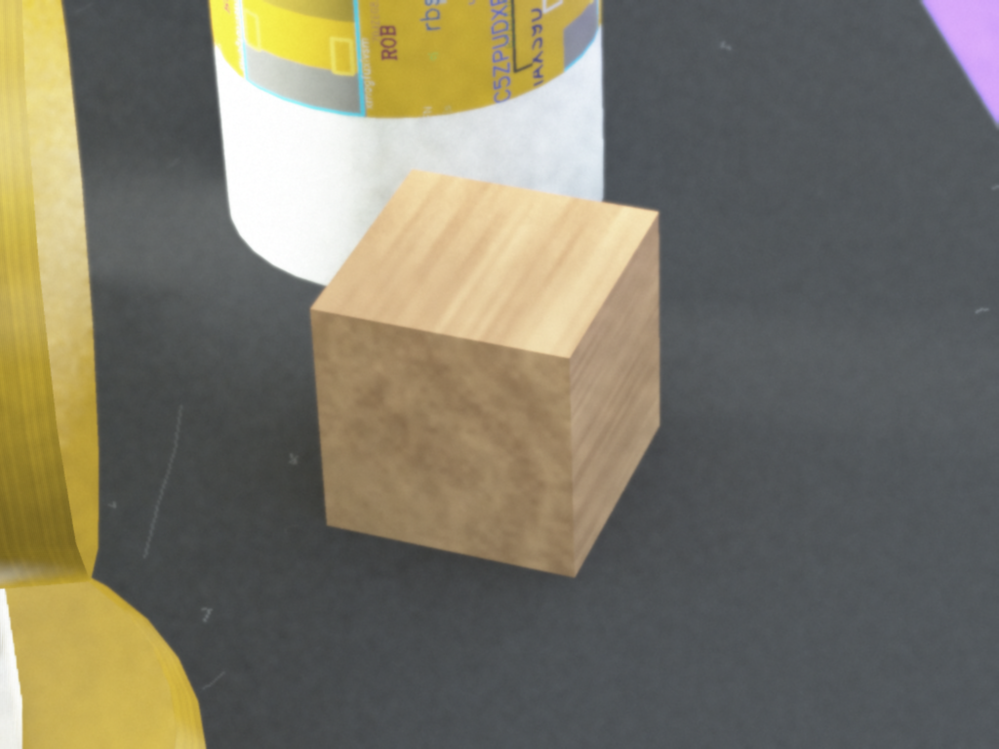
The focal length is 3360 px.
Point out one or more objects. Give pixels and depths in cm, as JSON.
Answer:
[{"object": "cube", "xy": [489, 370], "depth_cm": 56.0}]

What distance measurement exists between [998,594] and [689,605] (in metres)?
0.05

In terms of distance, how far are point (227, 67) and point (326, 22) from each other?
1.39 inches

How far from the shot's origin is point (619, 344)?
579 millimetres

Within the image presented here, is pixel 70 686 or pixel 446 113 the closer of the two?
pixel 70 686

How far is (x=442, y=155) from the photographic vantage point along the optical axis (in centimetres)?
63.4

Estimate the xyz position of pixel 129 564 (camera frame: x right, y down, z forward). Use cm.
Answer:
(-6.5, 3.3, 58.7)

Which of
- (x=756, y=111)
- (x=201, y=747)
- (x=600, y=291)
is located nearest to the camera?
(x=201, y=747)

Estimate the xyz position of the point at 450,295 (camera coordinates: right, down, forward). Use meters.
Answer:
(-0.008, -0.013, 0.568)

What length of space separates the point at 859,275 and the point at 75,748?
21.8 centimetres

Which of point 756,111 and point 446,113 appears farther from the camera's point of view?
point 756,111

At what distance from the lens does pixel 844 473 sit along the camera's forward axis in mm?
601

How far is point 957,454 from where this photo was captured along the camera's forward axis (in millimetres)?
605

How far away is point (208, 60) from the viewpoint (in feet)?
2.39

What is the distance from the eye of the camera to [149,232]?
673 millimetres

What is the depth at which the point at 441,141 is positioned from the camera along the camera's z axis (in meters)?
0.63

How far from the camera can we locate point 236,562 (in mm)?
586

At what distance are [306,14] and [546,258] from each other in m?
0.08
